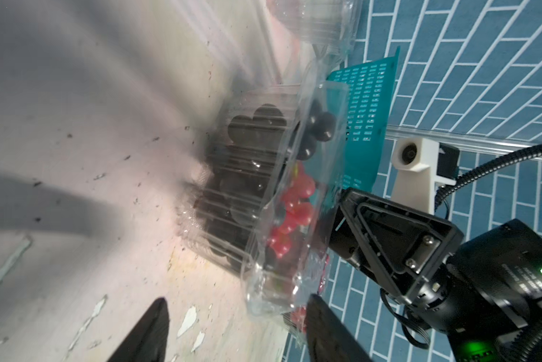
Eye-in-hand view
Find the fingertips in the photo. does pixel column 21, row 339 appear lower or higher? In the photo, pixel column 21, row 339 appears lower than the fingertips.
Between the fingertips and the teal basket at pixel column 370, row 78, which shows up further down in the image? The fingertips are further down in the image.
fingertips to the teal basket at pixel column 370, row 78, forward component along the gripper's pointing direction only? It's 327 mm.
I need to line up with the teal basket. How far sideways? About 208 mm to the right, I think.
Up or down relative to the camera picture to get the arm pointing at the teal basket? In the picture, up.
